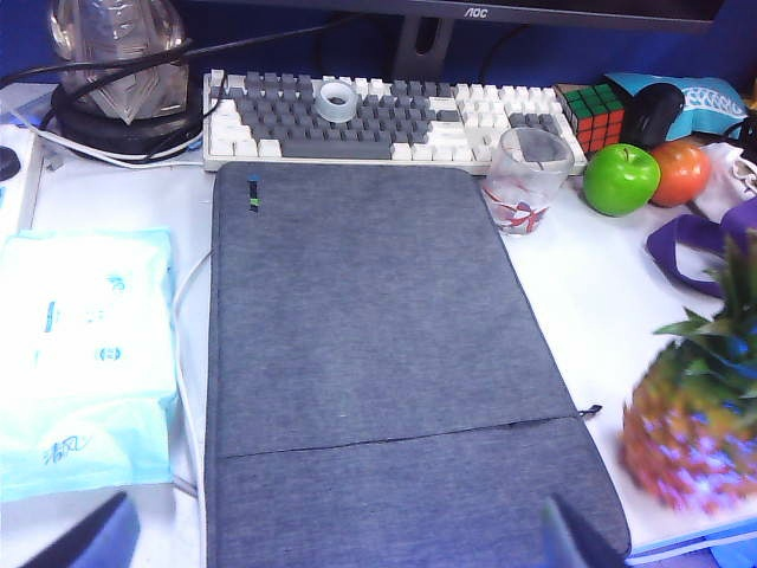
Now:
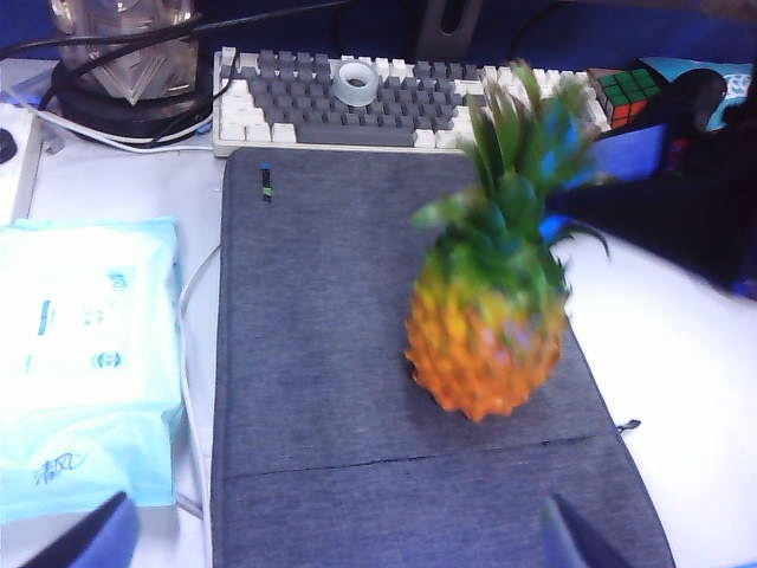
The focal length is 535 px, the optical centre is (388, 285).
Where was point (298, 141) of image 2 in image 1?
[283, 155]
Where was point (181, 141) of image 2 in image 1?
[173, 157]
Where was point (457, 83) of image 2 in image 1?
[431, 100]
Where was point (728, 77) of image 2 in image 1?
[686, 90]
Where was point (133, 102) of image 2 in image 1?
[128, 121]
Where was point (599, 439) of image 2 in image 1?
[561, 421]
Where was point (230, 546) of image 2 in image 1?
[222, 517]
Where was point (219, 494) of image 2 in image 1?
[212, 473]
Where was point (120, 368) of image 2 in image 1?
[120, 361]
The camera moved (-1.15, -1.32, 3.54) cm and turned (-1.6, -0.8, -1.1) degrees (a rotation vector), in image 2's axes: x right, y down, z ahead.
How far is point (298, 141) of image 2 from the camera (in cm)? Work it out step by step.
Same point in image 1: (283, 155)
Lens distortion: small
Without the rotation = (283, 155) rotated by (1.6, 0.8, 1.1) degrees = (293, 137)
Disparity in x = 293 − 298 = -5 px, too small to triangulate
Depth by eye ≈ 52.0 cm
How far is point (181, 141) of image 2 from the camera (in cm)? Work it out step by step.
Same point in image 1: (173, 157)
Lens distortion: small
Without the rotation = (173, 157) rotated by (1.6, 0.8, 1.1) degrees = (183, 138)
Disparity in y = 138 − 141 = -3 px, too small to triangulate
Depth by eye ≈ 53.1 cm
